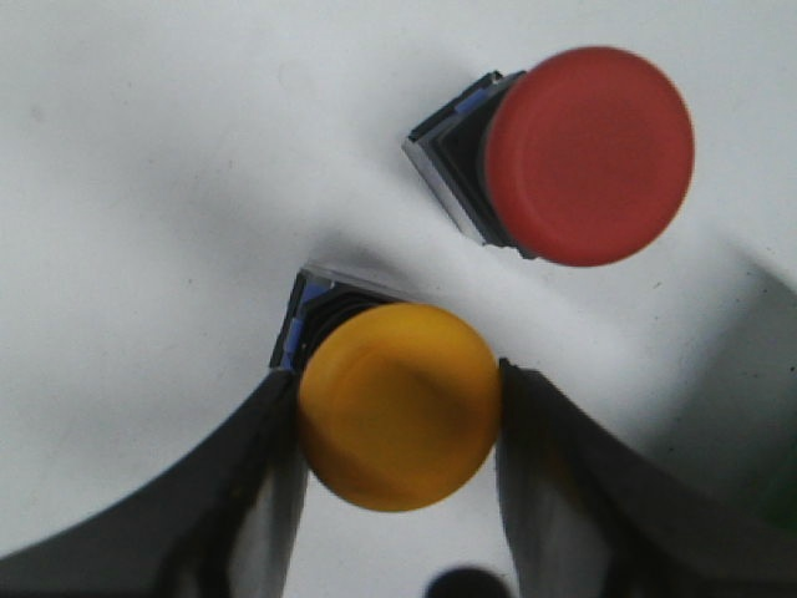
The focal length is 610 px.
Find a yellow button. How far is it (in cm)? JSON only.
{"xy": [400, 391], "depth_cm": 10.9}
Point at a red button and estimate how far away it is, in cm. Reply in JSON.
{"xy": [590, 148], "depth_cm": 10.6}
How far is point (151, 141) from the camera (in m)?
0.163
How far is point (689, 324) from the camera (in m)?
0.202
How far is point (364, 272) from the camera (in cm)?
18.0
